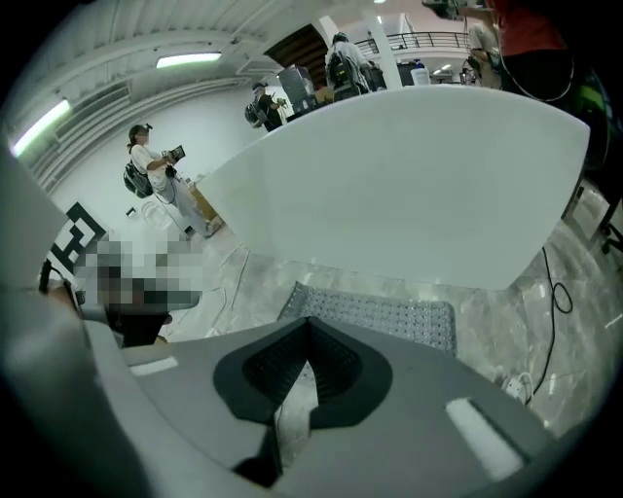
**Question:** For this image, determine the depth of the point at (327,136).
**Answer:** 28 centimeters

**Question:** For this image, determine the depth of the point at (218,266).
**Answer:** 111 centimeters

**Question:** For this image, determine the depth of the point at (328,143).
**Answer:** 30 centimeters

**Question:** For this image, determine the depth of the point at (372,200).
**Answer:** 36 centimeters

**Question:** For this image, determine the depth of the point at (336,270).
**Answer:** 66 centimeters

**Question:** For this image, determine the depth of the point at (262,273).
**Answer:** 84 centimeters

